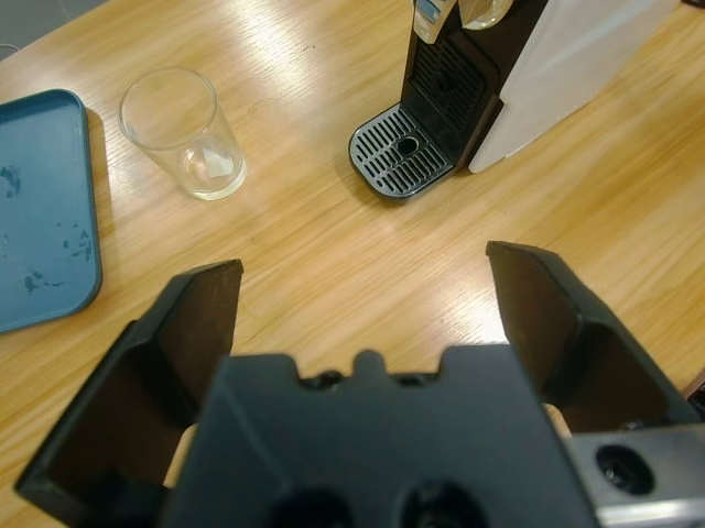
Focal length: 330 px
Operator: how far is it the point at (335, 178) to the point at (31, 250)
[cm]
Robot: 28.8
Operator: Is the point at (31, 250) more in the foreground than the point at (62, 41)? (yes/no)
Robot: Yes
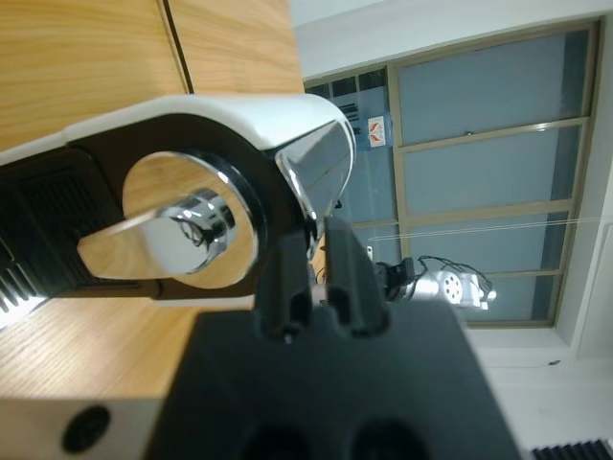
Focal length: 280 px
Operator: how far is it the point at (499, 367) to the point at (475, 162)
[cm]
Robot: 181.0
Operator: Is the point at (499, 367) more in the foreground than the round chrome outlet near (192, 225)? (yes/no)
Robot: No
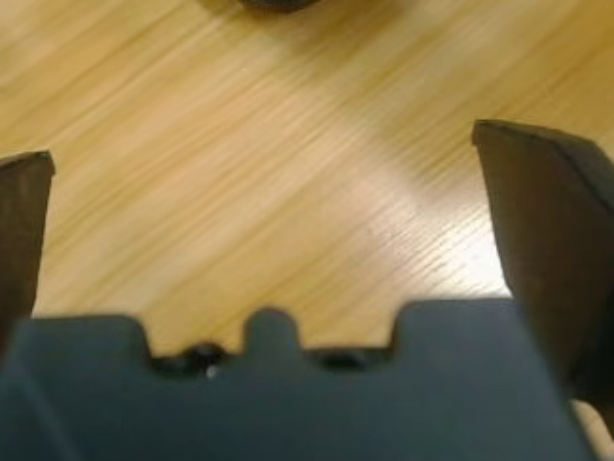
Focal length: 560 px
Operator: how far is it the point at (144, 276) to the point at (84, 86)
[cm]
Robot: 9.7
Operator: Is the point at (84, 86) more in the foreground than the point at (332, 414)? (yes/no)
Robot: No
